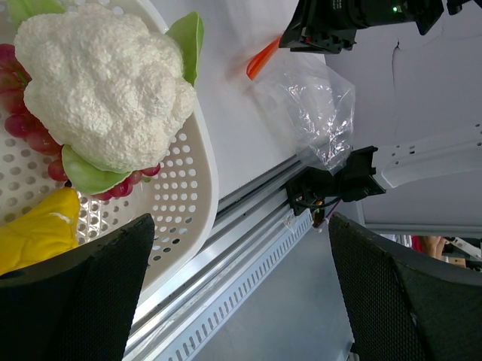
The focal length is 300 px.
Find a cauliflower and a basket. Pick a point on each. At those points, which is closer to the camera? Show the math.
Cauliflower: at (108, 90), depth ≈ 17.8 cm
Basket: at (179, 197), depth ≈ 29.4 cm
Depths: 17.8 < 29.4
Closer to the camera: cauliflower
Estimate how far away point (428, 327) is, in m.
0.07
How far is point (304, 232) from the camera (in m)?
0.59
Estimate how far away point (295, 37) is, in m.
0.36
